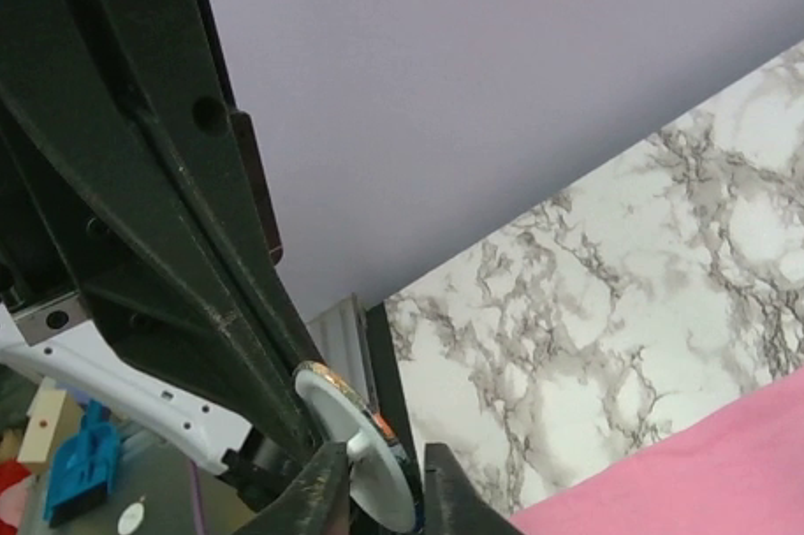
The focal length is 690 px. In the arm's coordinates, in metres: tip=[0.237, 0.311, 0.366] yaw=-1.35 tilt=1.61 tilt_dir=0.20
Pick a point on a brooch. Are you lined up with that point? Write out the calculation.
Brooch: pixel (359, 447)
Spot straight below the gripper: (388, 457)
Error right in the image ≈ 0.000 m
Error up in the image ≈ -0.005 m
Image right, in the arm's axes = (cos(yaw), sin(yaw)) = (cos(-1.35), sin(-1.35)) = (0.219, -0.976)
Image up, in the arm's axes = (-sin(yaw), cos(yaw)) = (0.976, 0.219)
Move = error right * image right + error up * image up = 0.000 * (0.219, -0.976) + (-0.005) * (0.976, 0.219) = (-0.005, -0.001) m
Goal = tip + move = (0.237, 0.311) + (-0.005, -0.001) = (0.232, 0.310) m
Distance to move = sqrt((-0.005)^2 + (-0.001)^2) = 0.005 m
Lined up (within 0.02 m)? 0.005 < 0.02, so yes
